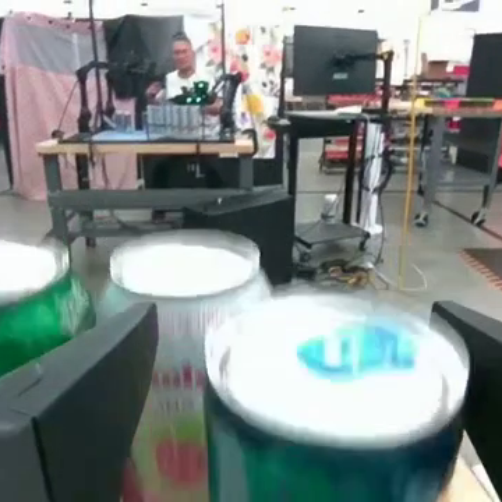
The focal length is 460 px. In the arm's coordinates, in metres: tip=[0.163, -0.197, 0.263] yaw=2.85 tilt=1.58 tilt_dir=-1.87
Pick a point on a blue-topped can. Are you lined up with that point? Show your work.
Blue-topped can: at (336, 391)
Where the gripper would land, going straight down: (305, 324)
Gap right in the picture ≈ 0.002 m
Gap up in the picture ≈ -0.031 m
Picture right, in the arm's axes = (cos(yaw), sin(yaw)) = (cos(2.85), sin(2.85)) = (-0.958, 0.287)
Picture up, in the arm's axes = (-sin(yaw), cos(yaw)) = (-0.287, -0.958)
Move = gap right × picture right + gap up × picture up = 0.002 × (-0.958, 0.287) + (-0.031) × (-0.287, -0.958) = (0.007, 0.030) m
Goal = tip + move = (0.163, -0.197) + (0.007, 0.030) = (0.170, -0.167) m
Length of the move = √(0.007² + 0.030²) = 0.031 m
Lined up (within 0.02 m)? 0.031 ≥ 0.02, so no
